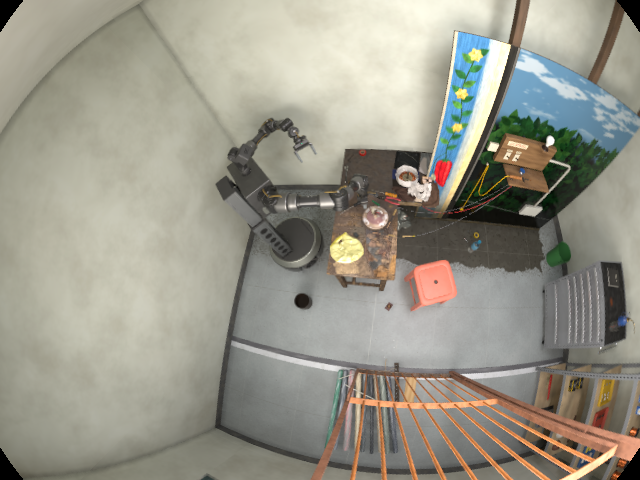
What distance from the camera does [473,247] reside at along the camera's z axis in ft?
6.293

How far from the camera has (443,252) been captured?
83.03 inches

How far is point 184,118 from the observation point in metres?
1.394

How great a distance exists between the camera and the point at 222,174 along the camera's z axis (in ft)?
6.495

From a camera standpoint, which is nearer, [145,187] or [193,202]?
[145,187]

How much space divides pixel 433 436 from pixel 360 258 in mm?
1940

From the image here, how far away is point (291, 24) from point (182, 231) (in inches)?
64.56

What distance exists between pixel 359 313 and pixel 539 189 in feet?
6.266

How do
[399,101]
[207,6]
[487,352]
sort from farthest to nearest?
1. [487,352]
2. [399,101]
3. [207,6]

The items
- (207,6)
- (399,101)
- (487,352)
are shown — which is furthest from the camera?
(487,352)

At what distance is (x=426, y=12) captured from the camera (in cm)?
70.9

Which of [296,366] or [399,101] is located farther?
[296,366]

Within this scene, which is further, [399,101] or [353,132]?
[353,132]

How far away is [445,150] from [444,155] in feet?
0.174

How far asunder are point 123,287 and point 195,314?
0.773 m

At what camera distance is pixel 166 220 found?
140.0 cm

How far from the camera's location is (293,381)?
6.405 feet

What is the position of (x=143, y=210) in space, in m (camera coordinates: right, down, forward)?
(-1.158, -0.194, 1.191)

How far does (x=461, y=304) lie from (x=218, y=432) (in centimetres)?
286.6

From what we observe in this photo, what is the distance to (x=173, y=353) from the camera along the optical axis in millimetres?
1427

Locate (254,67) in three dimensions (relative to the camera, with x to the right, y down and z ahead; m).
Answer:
(-0.461, -1.213, 1.254)

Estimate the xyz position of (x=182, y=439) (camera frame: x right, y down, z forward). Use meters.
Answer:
(-1.282, 1.860, 1.284)

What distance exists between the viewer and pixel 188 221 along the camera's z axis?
1624 millimetres
